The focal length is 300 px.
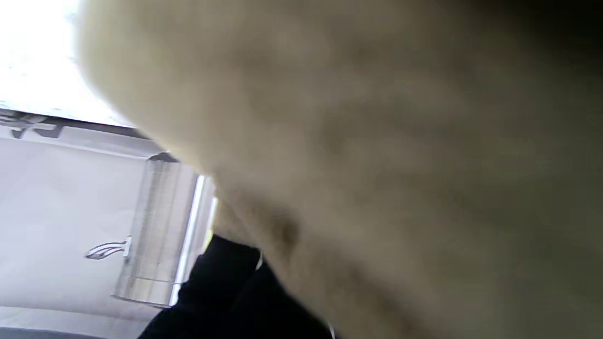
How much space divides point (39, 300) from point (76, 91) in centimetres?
33.5

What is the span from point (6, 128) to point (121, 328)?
37.5cm

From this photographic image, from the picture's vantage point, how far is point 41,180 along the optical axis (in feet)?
1.559

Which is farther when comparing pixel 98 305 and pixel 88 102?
pixel 98 305

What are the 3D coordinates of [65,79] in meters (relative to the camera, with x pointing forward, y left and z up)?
(0.313, 0.253, 0.097)

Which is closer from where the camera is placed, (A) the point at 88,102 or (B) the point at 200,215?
(A) the point at 88,102

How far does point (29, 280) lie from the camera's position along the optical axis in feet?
1.472

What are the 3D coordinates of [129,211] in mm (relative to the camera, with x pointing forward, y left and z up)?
(494, 286, -69)

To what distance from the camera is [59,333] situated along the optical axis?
0.443 meters

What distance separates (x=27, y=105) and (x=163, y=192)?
0.236 metres

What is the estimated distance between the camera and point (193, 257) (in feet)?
1.623

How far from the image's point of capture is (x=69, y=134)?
1.611 feet

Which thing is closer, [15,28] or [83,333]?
[15,28]

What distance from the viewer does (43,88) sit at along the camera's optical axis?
1.152ft

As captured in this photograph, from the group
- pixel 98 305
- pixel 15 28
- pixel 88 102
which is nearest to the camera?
pixel 15 28

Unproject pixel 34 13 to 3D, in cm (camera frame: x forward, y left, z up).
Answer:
(19.8, 18.4, 10.7)

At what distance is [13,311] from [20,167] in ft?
0.726

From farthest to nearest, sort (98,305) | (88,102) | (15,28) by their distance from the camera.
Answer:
(98,305) > (88,102) > (15,28)

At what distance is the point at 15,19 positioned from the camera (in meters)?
0.207

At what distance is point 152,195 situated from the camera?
1.648 ft

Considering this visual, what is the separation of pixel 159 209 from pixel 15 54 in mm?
294

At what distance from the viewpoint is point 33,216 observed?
1.525 ft

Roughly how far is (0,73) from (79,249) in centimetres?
28.0
